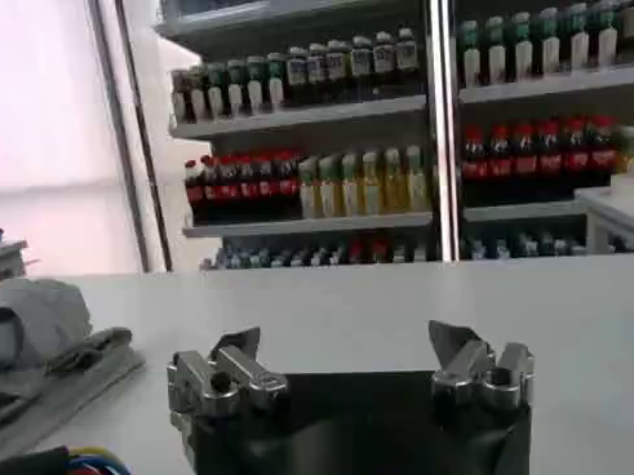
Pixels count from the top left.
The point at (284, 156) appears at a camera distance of 147 centimetres.
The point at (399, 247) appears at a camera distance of 149 centimetres.
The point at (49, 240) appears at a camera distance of 257 centimetres.
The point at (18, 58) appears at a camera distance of 233 centimetres.
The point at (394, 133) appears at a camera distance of 164 centimetres.
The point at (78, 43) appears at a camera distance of 222 centimetres.
